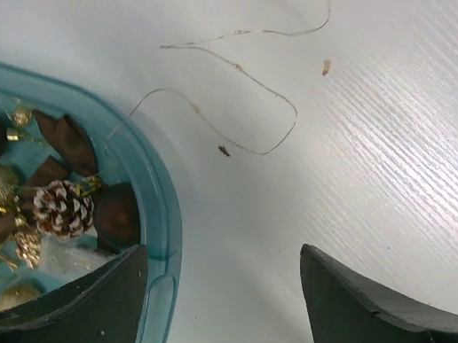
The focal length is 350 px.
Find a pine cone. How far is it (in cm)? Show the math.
Position in the image: (63, 213)
Edge pixels: (63, 181), (63, 240)
Size in pixels = 240 - 181 = 59 px
True size ≈ 4.5 cm
Distance = focal length × true size / size in pixels = 350 × 4.5 / 59 = 26.7 cm
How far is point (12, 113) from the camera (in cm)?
28.0
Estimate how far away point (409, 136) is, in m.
0.23
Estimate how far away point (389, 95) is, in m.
0.22
